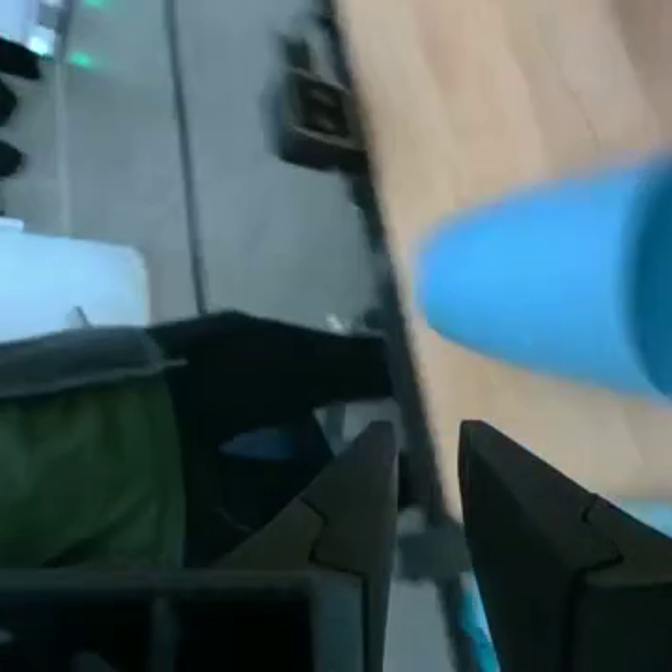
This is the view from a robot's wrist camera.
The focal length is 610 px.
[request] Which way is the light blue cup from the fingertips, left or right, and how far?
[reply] right 0.047 m
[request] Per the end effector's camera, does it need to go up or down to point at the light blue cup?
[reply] up
